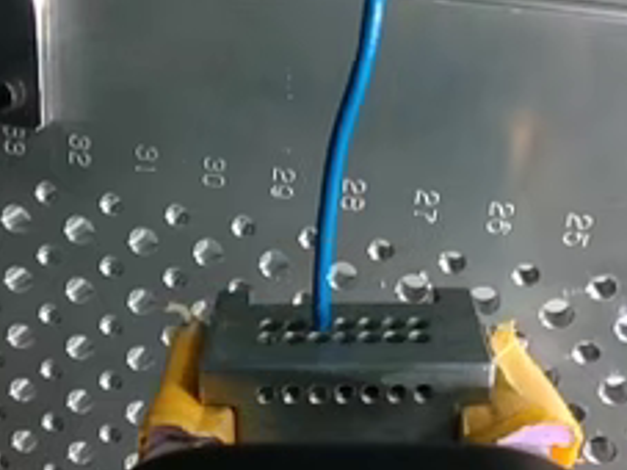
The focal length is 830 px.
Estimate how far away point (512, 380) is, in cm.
12.0
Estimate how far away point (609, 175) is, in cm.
21.2
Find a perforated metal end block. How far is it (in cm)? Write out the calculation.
Pixel: (371, 380)
Opposite edges: (203, 366), (490, 366)
Size in the image = 490 - 203 = 287 px
Physical size ≈ 4.1 cm
Depth = focal length · physical size / size in the image = 830 · 4.1 / 287 = 11.9 cm
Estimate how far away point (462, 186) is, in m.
0.220
